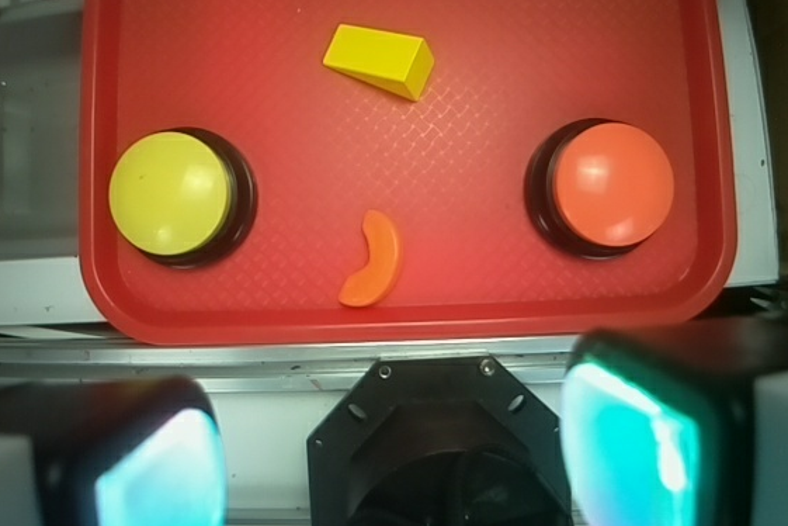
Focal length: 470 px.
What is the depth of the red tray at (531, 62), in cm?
29.5
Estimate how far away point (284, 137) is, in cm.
29.0
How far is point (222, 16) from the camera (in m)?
0.294
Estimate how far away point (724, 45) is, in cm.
30.1
